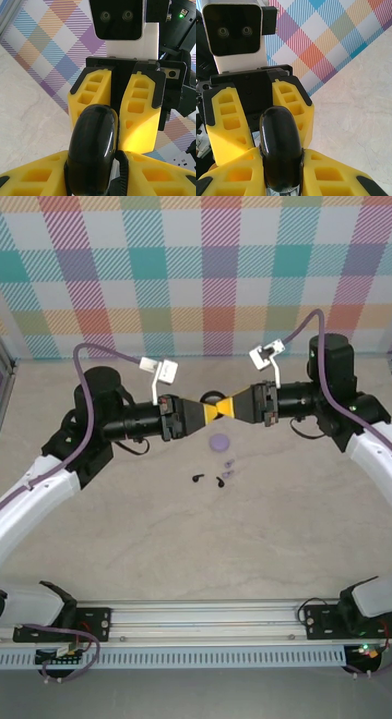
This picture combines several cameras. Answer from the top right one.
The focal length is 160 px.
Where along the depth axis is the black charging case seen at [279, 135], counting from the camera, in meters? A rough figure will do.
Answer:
It's roughly 0.08m from the lens.
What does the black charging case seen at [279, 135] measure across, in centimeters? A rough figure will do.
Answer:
2cm, roughly.
